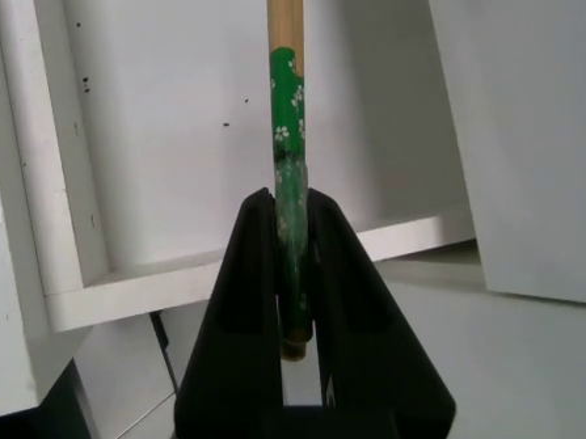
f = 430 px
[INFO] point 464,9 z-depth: 197 millimetres
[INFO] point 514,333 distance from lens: 203 millimetres
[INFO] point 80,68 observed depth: 327 millimetres
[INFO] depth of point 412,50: 409 millimetres
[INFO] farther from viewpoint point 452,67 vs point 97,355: point 97,355
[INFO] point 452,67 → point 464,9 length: 25 millimetres
